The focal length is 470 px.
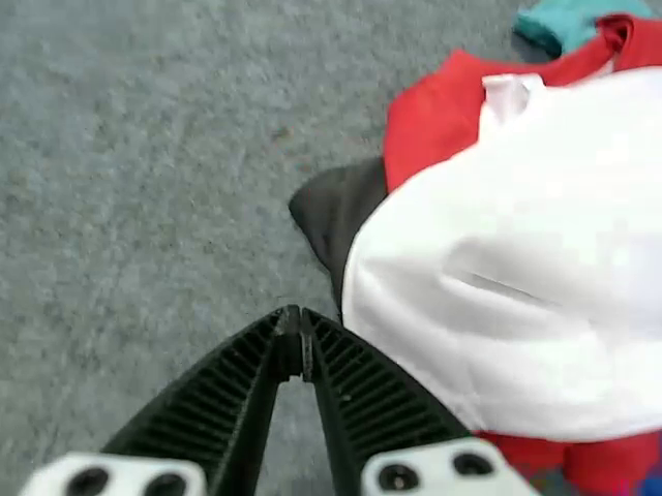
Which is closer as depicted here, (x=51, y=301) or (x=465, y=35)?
(x=51, y=301)

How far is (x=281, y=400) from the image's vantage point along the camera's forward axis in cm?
22.0

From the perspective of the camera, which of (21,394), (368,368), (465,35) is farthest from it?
(465,35)

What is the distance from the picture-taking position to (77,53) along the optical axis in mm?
250

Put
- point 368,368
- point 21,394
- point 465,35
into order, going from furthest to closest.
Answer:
1. point 465,35
2. point 21,394
3. point 368,368

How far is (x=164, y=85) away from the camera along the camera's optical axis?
25.1 centimetres

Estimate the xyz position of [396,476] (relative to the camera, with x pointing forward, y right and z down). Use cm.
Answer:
(7.4, 1.2, 3.7)

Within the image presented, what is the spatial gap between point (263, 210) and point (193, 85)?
79 millimetres

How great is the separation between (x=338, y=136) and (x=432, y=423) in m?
0.189

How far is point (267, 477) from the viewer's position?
0.213 meters

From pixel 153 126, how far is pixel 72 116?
4.0 centimetres

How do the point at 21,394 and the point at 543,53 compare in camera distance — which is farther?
the point at 543,53

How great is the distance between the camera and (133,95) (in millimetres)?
248

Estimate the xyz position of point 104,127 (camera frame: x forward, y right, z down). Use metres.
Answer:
(0.242, -0.109, -0.059)

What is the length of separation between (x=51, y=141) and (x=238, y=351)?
188 mm

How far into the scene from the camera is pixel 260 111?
0.253 m

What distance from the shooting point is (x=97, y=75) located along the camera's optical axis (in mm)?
249

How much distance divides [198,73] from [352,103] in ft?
0.279

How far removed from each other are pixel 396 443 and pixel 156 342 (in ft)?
0.537

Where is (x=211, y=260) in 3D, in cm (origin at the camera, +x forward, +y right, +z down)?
(23.1, -5.3, 0.9)

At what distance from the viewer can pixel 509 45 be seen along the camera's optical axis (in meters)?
0.281

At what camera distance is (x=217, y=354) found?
0.108m
